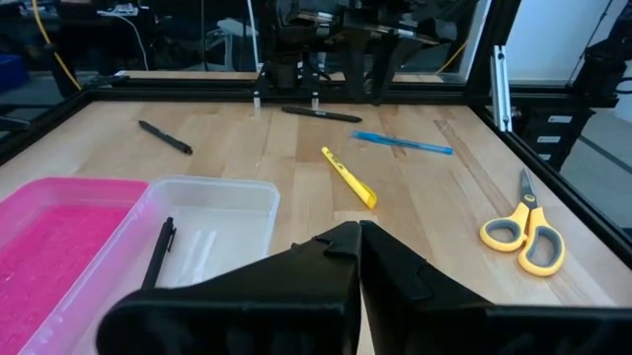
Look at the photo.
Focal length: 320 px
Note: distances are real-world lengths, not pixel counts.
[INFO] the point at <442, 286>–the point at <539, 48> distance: 142.7 inches
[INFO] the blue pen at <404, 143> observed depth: 19.2 inches
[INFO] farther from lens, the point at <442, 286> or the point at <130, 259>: The point at <130, 259>
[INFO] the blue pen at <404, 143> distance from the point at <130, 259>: 15.1 inches
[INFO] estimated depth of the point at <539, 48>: 112.4 inches
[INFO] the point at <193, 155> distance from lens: 17.6 inches
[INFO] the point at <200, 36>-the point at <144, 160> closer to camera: The point at <144, 160>
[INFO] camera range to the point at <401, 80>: 26.6 inches
